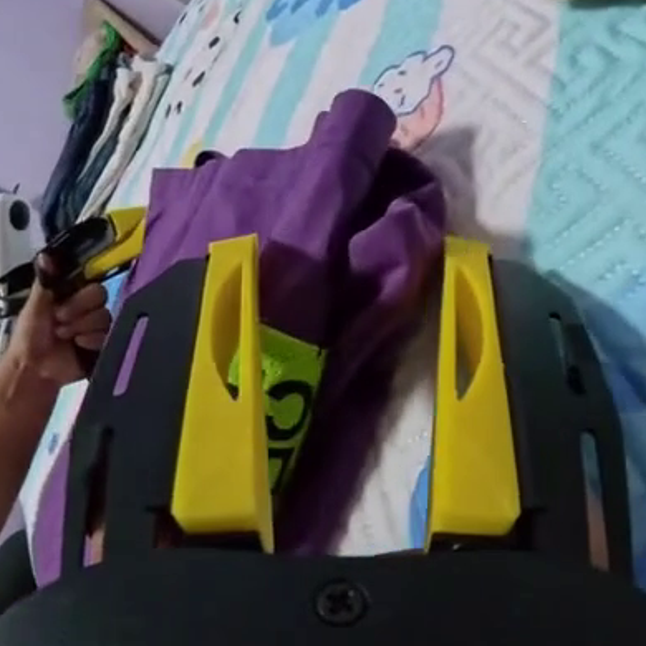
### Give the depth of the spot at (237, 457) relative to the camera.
About 7.3 cm

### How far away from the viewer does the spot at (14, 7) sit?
About 218.9 cm

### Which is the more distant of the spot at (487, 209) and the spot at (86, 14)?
The spot at (86, 14)

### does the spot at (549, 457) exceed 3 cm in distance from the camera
Yes

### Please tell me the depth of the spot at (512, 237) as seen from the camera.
About 15.6 cm

